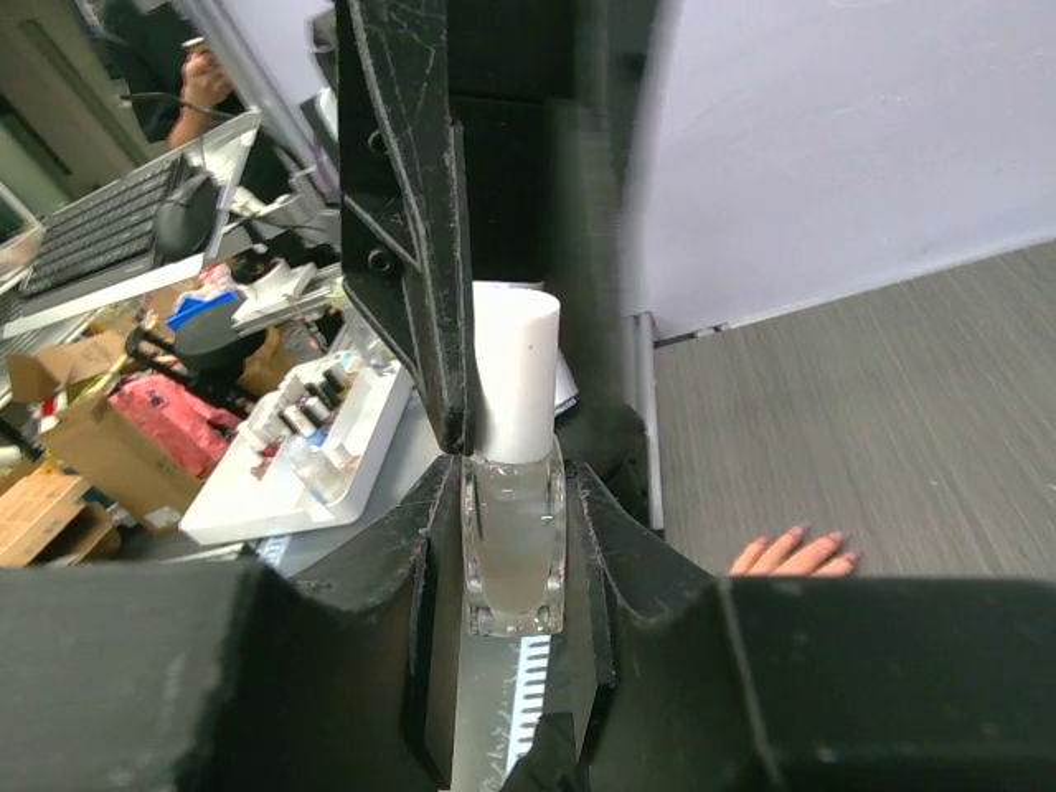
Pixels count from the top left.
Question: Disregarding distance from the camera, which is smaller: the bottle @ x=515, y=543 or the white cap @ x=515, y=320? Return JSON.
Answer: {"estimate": "white cap"}

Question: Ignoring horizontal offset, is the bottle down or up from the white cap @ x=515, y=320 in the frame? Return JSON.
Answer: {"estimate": "down"}

